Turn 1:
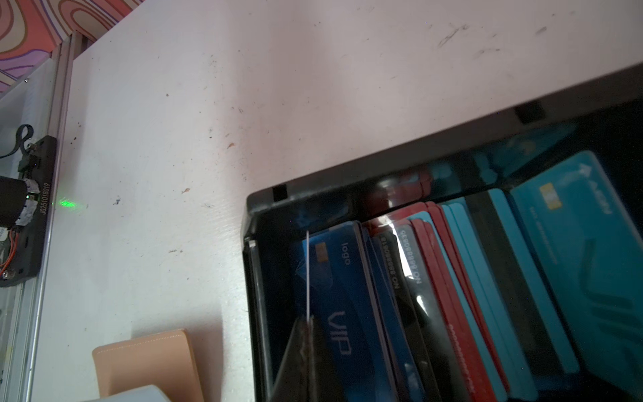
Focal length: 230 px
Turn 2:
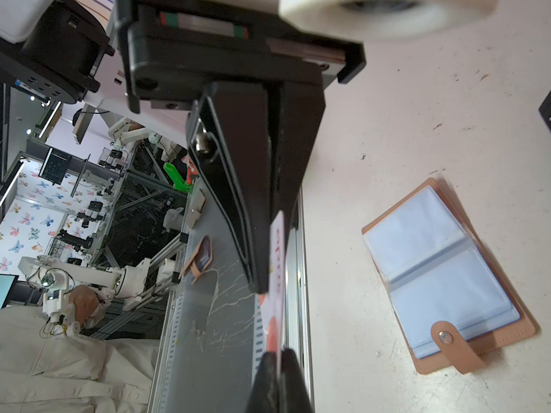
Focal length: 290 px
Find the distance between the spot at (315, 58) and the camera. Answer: 12.1 centimetres.
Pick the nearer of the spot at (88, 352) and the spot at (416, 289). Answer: The spot at (416, 289).
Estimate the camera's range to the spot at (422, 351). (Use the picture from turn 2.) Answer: 27.0 centimetres.
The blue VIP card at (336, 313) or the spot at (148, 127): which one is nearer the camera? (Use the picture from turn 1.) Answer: The blue VIP card at (336, 313).
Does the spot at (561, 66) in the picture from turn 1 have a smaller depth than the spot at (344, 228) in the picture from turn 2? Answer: Yes.
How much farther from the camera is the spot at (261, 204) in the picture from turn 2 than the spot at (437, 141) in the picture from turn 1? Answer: 3.4 centimetres.
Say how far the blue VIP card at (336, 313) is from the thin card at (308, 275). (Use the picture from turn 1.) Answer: 2.7 centimetres.
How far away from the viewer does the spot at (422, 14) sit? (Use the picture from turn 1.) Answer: 17.8 centimetres.
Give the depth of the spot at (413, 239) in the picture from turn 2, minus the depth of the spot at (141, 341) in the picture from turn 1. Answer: 12.7 centimetres.
